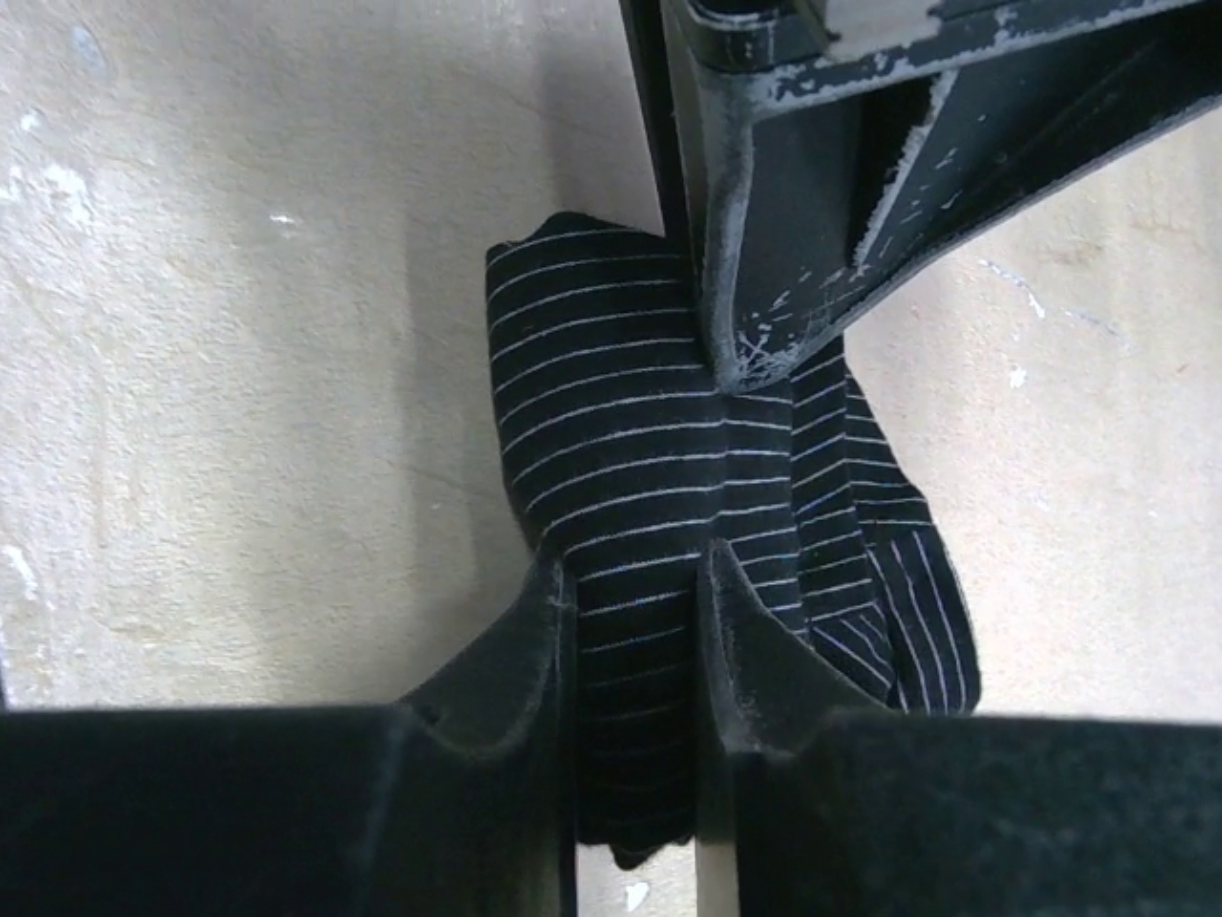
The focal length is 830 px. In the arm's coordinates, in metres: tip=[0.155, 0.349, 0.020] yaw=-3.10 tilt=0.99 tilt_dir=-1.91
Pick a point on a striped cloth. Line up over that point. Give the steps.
Striped cloth: pixel (659, 467)
Going straight down, the gripper lands at: (596, 548)
Offset right in the picture ≈ -0.007 m, ignoring height (the point only appears right of the landing spot because of the viewpoint)
Offset up in the picture ≈ 0.015 m
Picture right, in the arm's axes = (cos(yaw), sin(yaw)) = (cos(-3.10), sin(-3.10)) = (-0.999, -0.042)
Picture up, in the arm's axes = (-sin(yaw), cos(yaw)) = (0.042, -0.999)
Move = offset right × picture right + offset up × picture up = -0.007 × (-0.999, -0.042) + 0.015 × (0.042, -0.999) = (0.008, -0.015) m
New position = tip + move = (0.155, 0.349) + (0.008, -0.015) = (0.163, 0.334) m
Distance to move = √(0.008² + (-0.015)²) = 0.017 m
Already lined up (within 0.02 m)? 0.017 < 0.02, so yes
